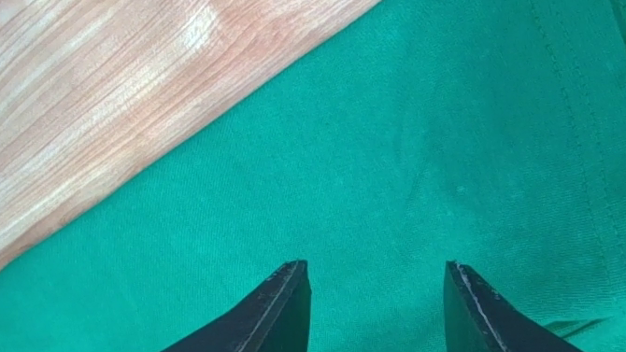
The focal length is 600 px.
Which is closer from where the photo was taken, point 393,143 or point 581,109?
point 581,109

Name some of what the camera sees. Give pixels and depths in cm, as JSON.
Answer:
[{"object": "green cloth", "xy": [446, 156], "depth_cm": 20.2}]

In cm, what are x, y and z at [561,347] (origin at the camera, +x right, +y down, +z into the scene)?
(3.8, 2.6, 8.6)

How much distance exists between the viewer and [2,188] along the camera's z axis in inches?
11.80

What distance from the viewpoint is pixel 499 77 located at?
0.616 ft

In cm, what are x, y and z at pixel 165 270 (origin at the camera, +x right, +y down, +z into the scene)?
(-6.2, 4.1, 26.3)

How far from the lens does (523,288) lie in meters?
0.183

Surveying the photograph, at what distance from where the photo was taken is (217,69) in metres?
0.236

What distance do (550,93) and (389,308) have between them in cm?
9.7

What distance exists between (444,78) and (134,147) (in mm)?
135

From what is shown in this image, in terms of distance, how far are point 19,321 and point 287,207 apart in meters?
0.156

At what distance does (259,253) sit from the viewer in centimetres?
24.2

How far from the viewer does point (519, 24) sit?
0.180m

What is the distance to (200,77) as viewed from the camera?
241mm

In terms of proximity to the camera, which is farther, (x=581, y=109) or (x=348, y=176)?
(x=348, y=176)

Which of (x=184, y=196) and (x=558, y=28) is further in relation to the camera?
(x=184, y=196)

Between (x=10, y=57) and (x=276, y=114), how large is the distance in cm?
13.4

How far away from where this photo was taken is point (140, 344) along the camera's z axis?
0.279 m
